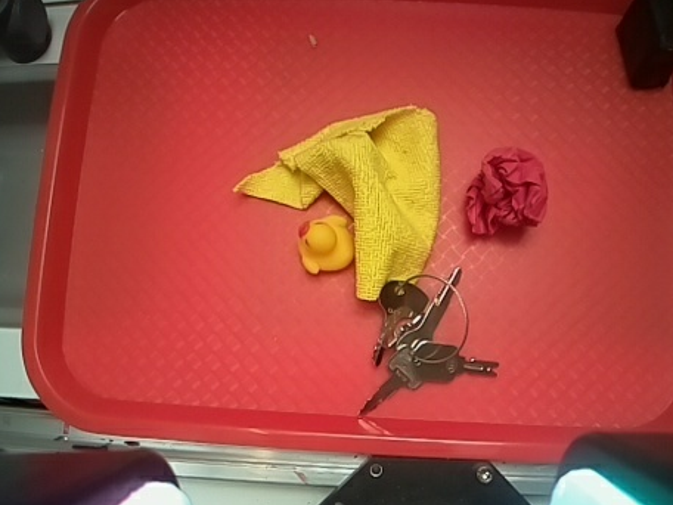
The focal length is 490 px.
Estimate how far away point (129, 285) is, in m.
0.298
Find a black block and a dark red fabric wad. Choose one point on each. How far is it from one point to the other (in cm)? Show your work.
Black block: at (653, 31), depth ≈ 26.7 cm
Dark red fabric wad: at (505, 191), depth ≈ 26.5 cm
Difference in the image plane ≈ 13.4 cm
Depth difference = 26.7 − 26.5 = 0.2 cm
Straight-line distance = √(difference in the image plane² + depth difference²) = √(13.4² + 0.2²) = 13.4 cm
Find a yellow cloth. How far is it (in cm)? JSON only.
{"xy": [380, 195], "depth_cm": 25.7}
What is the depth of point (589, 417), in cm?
28.0
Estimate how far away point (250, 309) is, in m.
0.293
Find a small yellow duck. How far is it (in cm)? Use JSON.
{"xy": [326, 244], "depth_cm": 27.1}
